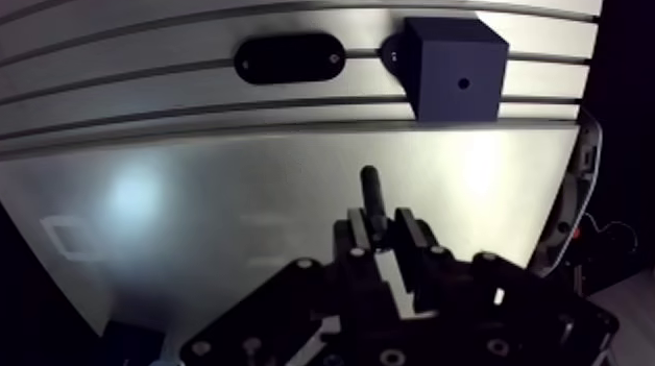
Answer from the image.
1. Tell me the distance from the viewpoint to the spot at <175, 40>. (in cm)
roughly 34.9 cm
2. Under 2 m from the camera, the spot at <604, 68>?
yes
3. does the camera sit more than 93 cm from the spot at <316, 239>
no
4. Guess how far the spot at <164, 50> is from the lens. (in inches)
roughly 14.0 in
